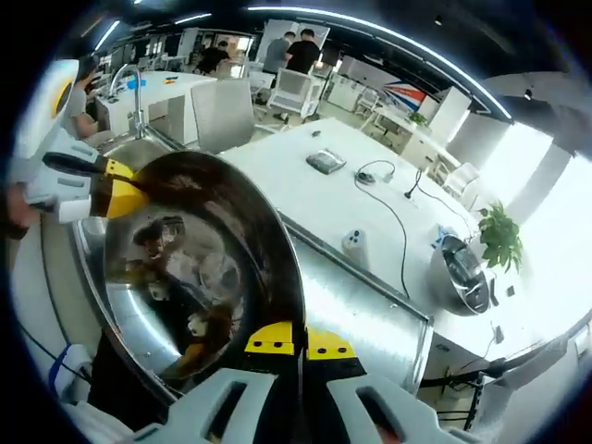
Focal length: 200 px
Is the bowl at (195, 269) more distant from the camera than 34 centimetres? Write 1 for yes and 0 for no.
0
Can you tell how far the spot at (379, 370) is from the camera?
27.4 centimetres from the camera.
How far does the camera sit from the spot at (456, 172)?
The spot at (456, 172) sits about 204.3 centimetres away.
